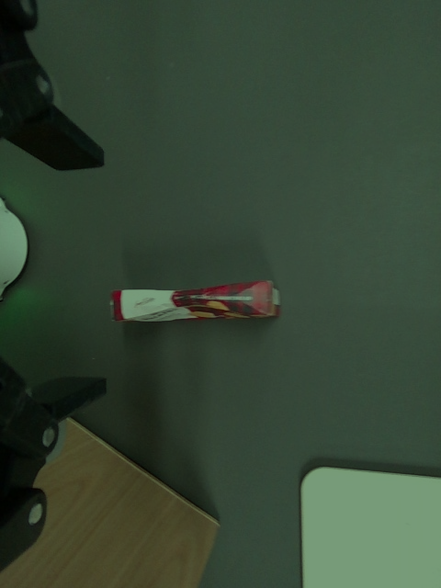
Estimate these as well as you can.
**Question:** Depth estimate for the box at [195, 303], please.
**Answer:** 433 mm from the camera.

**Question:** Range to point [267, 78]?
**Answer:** It's about 522 mm away.

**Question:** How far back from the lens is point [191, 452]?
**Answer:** That's 546 mm.

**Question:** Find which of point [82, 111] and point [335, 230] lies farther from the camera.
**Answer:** point [82, 111]

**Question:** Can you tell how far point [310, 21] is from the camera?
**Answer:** It's about 507 mm away.

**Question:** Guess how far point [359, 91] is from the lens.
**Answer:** Point [359, 91] sits about 489 mm away.

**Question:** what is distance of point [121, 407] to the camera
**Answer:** Approximately 577 mm.

